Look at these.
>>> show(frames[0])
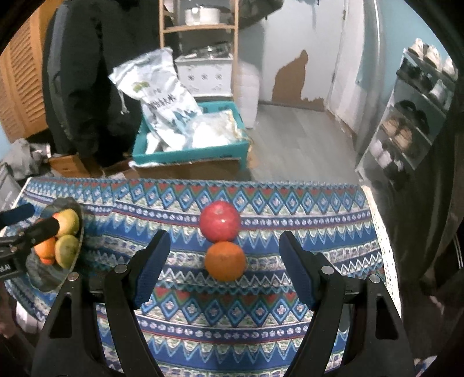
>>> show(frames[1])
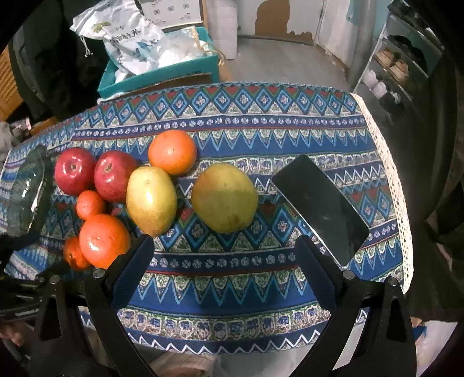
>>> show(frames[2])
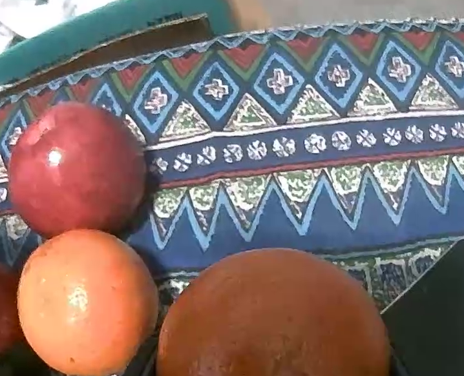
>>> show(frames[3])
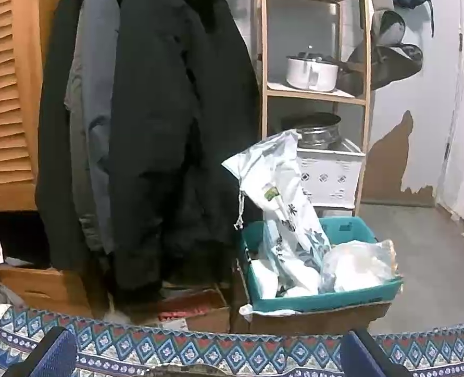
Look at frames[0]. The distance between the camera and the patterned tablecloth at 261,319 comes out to 22.0 cm.
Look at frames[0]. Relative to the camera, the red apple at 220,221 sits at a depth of 27.0 cm.
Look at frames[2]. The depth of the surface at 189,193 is 20.8 cm.
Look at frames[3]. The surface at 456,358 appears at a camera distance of 40.4 cm.
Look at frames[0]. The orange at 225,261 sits 24.1 cm from the camera.
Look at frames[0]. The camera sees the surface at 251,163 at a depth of 65.3 cm.
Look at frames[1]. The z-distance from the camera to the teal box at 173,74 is 38.7 cm.
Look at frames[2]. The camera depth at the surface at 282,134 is 21.3 cm.
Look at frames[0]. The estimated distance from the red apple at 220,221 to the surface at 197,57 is 71.0 cm.
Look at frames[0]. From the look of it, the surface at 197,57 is 61.4 cm from the camera.
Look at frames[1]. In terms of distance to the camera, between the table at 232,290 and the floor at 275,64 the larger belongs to the floor.
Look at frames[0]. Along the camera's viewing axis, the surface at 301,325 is 20.5 cm out.
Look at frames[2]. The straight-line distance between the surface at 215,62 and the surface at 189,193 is 8.3 cm.
